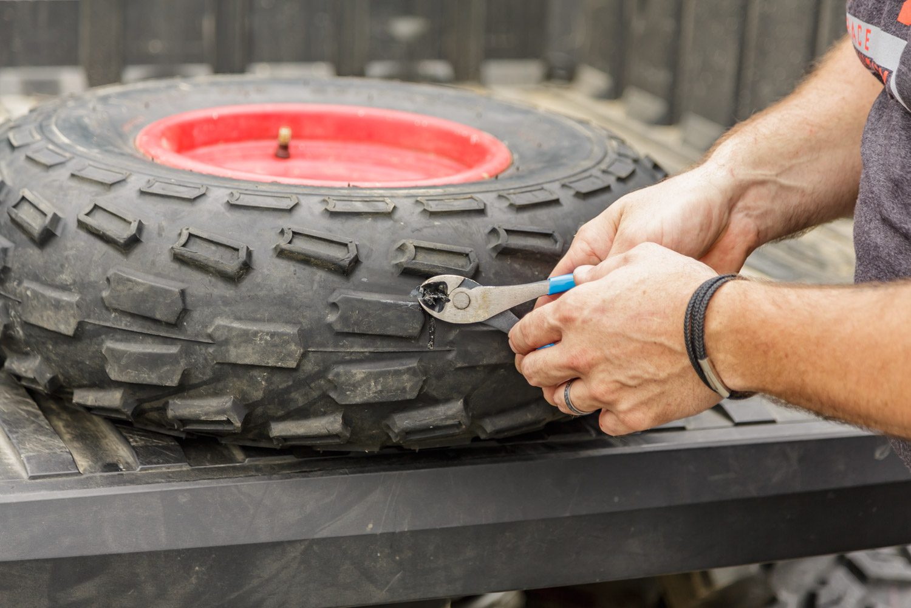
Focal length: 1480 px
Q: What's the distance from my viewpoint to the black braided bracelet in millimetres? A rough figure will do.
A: 735mm
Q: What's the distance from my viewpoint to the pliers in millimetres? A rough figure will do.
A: 819mm
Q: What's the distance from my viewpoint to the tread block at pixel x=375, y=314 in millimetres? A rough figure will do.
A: 811mm
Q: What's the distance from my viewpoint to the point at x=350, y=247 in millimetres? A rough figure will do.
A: 817mm
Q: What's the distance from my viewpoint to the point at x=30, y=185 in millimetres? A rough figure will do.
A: 881mm
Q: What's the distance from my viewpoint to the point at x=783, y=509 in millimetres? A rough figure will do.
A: 943mm
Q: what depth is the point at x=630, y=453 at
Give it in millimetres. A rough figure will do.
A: 906mm
